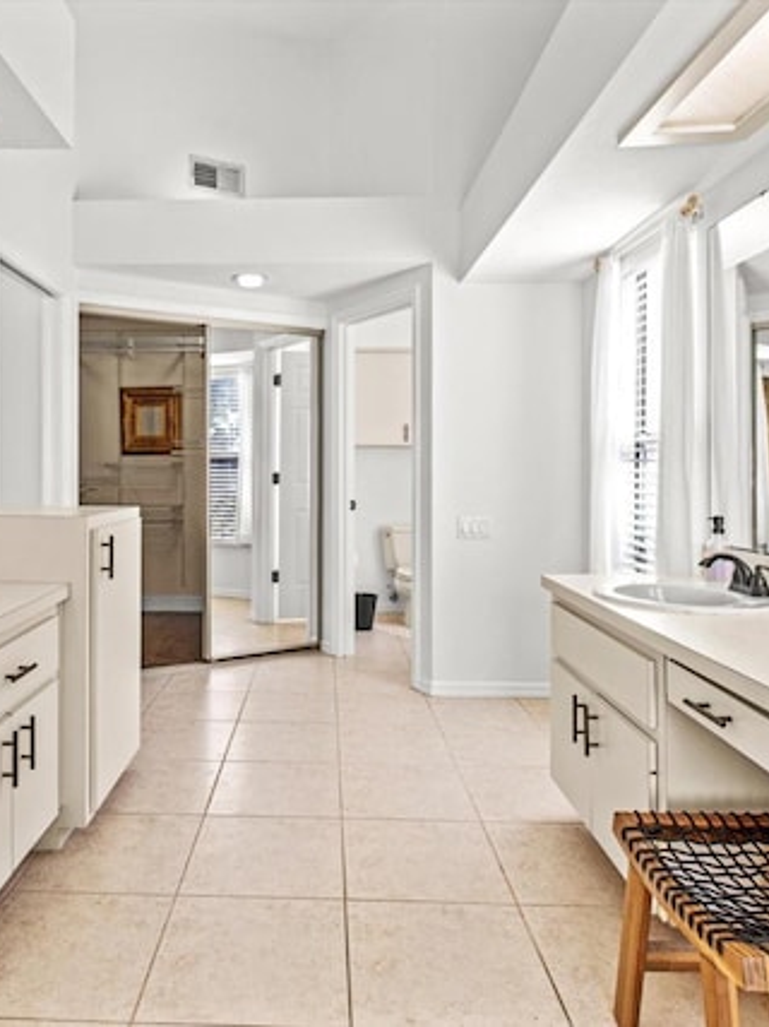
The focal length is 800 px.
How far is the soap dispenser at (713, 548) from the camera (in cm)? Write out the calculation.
Edges: (711, 514), (721, 584)
Physical span ≈ 25.0 cm
Apparent span = √((721 − 711)² + (584 − 514)²) = 71 px
Distance = focal length × physical span ÷ apparent span = 800 × 25.0 ÷ 71 = 281.7 cm
